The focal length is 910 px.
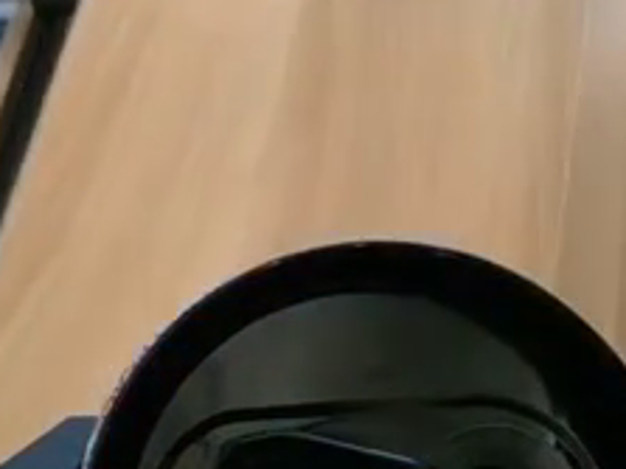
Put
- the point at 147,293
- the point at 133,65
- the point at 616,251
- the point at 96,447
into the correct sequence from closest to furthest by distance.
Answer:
the point at 96,447, the point at 147,293, the point at 133,65, the point at 616,251

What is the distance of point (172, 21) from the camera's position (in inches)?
14.14

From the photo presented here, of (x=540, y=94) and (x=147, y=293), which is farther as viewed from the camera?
(x=540, y=94)

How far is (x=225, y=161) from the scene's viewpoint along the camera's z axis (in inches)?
13.24

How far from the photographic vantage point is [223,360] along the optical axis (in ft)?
0.281

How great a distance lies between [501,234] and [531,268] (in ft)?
0.053

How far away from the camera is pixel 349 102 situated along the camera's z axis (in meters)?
0.349

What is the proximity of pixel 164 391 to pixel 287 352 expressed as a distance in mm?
12

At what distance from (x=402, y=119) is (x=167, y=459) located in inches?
10.88

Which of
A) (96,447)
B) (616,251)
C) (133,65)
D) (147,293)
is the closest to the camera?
(96,447)

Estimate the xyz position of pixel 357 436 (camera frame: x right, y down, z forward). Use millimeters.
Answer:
(4, 19, 83)

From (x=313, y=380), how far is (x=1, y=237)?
0.259 m

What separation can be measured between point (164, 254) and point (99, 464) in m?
0.240

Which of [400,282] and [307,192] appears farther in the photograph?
[307,192]

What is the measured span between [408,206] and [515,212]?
0.125 feet

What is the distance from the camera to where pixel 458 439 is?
8.4 cm

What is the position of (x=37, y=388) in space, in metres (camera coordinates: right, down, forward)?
(-0.093, 0.052, 0.298)

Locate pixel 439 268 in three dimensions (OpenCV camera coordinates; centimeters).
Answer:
(1.2, 0.3, 8.7)

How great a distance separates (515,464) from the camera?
0.275 feet

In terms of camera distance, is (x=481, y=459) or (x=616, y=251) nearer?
(x=481, y=459)

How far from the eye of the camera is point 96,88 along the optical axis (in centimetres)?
34.4

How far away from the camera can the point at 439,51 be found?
1.182 ft

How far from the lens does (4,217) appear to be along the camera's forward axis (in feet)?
1.116
